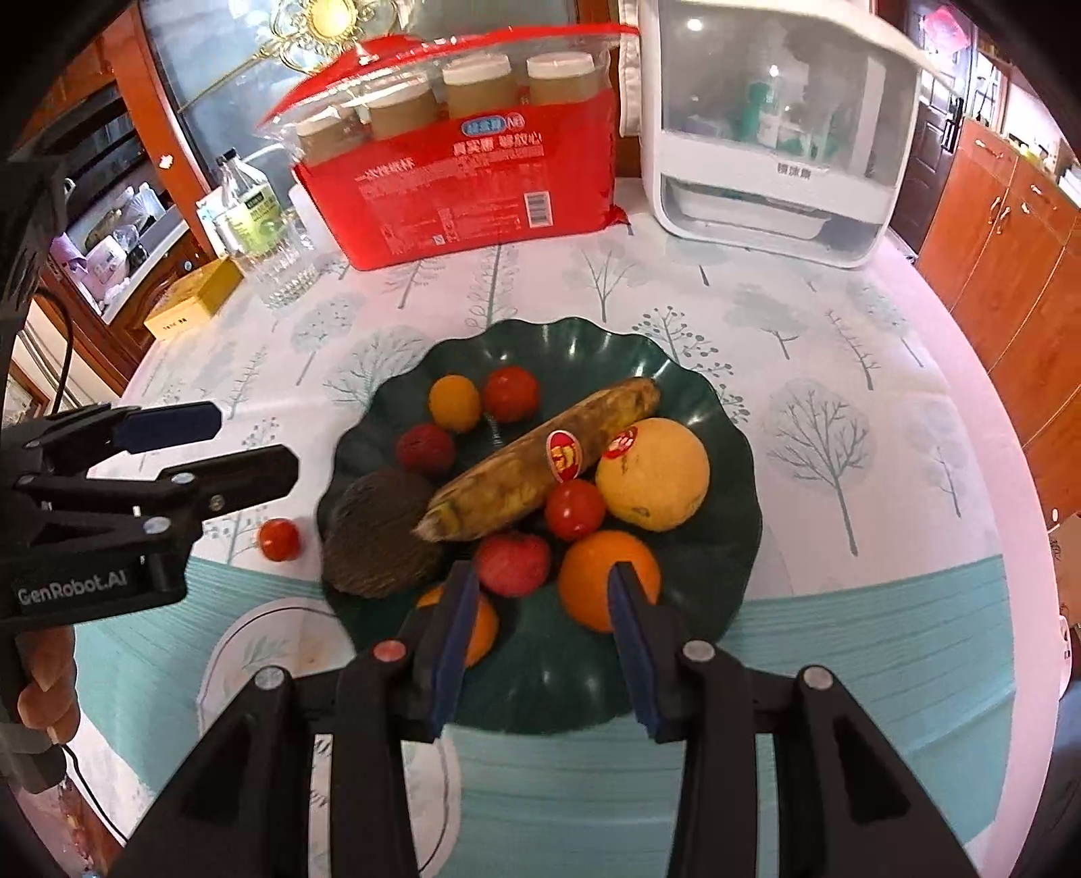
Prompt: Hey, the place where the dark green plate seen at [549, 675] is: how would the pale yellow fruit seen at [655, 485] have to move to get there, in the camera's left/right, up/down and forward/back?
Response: 4.6 cm to the left; 8.9 cm down; 0.1 cm back.

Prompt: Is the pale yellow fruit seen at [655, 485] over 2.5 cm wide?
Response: Yes.

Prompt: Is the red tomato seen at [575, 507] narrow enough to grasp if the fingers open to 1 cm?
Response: No.

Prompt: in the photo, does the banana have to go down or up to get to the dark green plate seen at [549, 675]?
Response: Down.

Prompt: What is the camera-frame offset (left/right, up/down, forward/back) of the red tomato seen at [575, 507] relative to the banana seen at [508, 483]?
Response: 3.0 cm to the right; 1.1 cm down; 0.6 cm forward.

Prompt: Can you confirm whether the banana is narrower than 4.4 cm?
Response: Yes.

